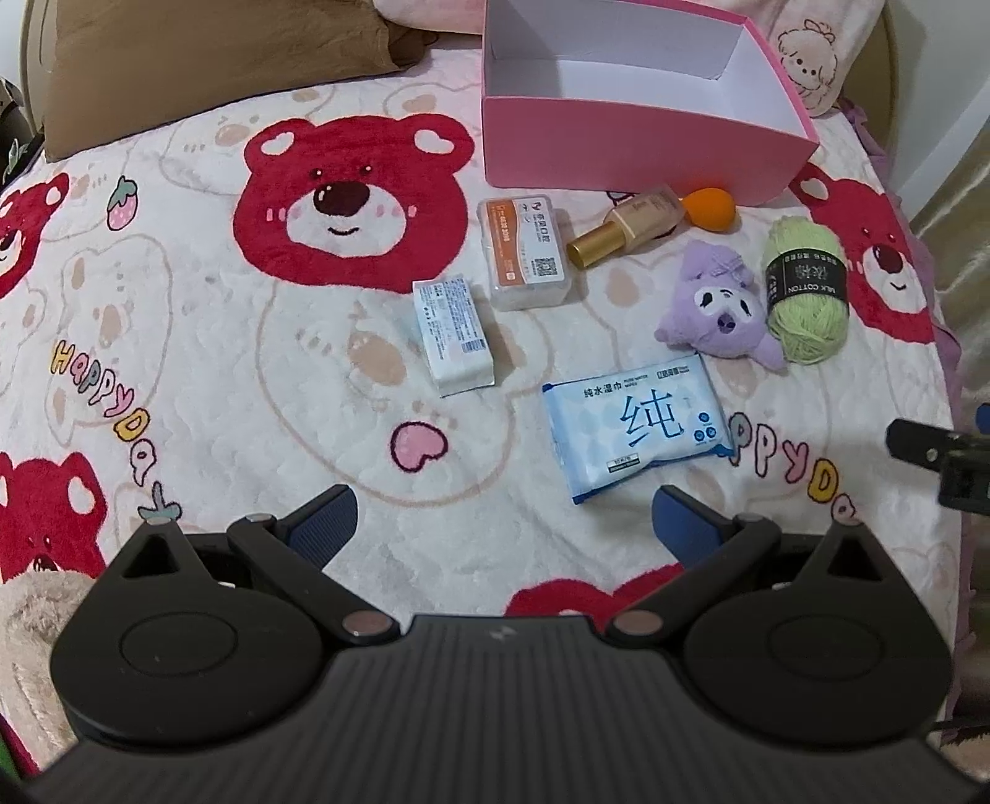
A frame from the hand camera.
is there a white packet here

yes

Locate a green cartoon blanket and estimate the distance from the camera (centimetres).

The camera can't see the green cartoon blanket from here.

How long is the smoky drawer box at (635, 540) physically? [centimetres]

This photo doesn't show any smoky drawer box.

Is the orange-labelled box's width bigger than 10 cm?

no

